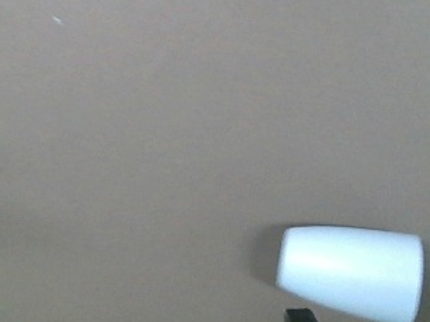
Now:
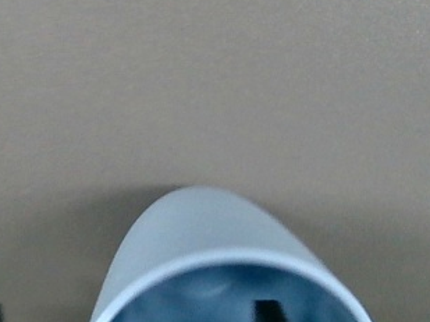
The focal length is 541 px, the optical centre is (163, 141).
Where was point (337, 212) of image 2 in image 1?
[328, 191]
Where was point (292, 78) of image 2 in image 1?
[307, 124]
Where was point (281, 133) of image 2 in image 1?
[301, 150]
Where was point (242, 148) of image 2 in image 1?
[281, 156]
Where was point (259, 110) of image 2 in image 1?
[290, 138]
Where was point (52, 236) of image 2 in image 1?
[189, 190]
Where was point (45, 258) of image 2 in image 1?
[185, 200]
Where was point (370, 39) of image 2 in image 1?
[347, 108]
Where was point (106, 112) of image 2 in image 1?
[218, 134]
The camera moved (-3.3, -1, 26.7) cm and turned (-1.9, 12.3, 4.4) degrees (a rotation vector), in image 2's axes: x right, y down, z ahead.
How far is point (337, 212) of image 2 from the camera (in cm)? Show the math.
In image 1: (328, 191)
Lens distortion: small
Without the rotation = (328, 191) rotated by (1.9, -12.3, -4.4) degrees = (209, 163)
Disparity in x = 209 - 337 = -128 px
Pixels from centre = 209 - 163 = 46 px
Depth = (focal length * move right - pixels from centre * move ahead) / disparity = (541 * (-3.3) - 46 * 26.7) / (-128) = (-1785.3 - 1228.2) / (-128) = -3013.5 / (-128) = 23.5 cm
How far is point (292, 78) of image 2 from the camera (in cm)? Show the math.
In image 1: (307, 124)
Lens distortion: small
Without the rotation = (307, 124) rotated by (1.9, -12.3, -4.4) degrees = (186, 101)
Disparity in x = 186 - 292 = -106 px
Pixels from centre = 186 - 163 = 23 px
Depth = (focal length * move right - pixels from centre * move ahead) / disparity = (541 * (-3.3) - 23 * 26.7) / (-106) = (-1785.3 - 614.1) / (-106) = -2399.4 / (-106) = 22.6 cm
